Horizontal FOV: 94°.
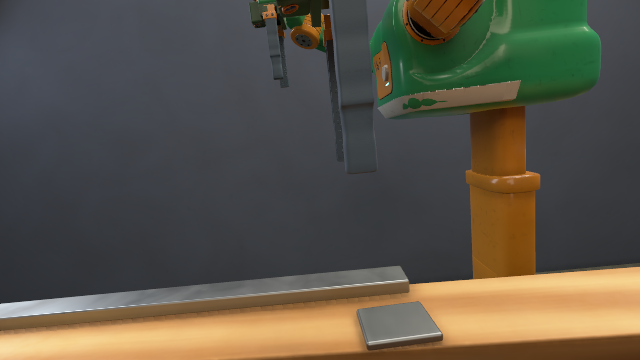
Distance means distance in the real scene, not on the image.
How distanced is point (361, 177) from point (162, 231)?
48.41 inches

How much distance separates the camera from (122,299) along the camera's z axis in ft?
0.881

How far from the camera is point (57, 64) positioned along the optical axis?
5.433 ft

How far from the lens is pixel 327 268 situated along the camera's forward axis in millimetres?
1811

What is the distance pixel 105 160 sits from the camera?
173.1 cm

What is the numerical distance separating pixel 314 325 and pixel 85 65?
81.55 inches

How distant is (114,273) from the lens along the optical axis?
1.831 m

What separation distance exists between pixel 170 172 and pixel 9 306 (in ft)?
5.174

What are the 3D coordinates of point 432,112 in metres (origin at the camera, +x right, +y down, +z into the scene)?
(0.189, -0.113, 0.501)

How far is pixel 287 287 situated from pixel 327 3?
232 mm

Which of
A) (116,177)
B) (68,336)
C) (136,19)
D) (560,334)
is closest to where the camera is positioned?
(560,334)

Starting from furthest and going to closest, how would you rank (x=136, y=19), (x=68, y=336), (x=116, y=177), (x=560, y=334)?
(x=116, y=177), (x=136, y=19), (x=68, y=336), (x=560, y=334)

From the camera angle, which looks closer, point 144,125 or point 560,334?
point 560,334

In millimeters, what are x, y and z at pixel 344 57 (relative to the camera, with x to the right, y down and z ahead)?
(13, -63, 153)

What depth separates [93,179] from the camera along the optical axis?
1748 millimetres

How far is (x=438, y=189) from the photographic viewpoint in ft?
5.685

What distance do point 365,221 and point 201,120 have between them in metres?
1.110

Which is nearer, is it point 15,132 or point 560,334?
point 560,334

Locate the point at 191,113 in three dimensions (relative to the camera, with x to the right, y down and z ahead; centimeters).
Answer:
(-72.6, -37.6, 168.6)

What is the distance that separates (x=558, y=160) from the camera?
5.580 ft

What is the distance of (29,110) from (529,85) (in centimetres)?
234.0

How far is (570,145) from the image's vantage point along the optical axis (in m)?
1.688

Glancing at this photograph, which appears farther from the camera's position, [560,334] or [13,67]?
[13,67]
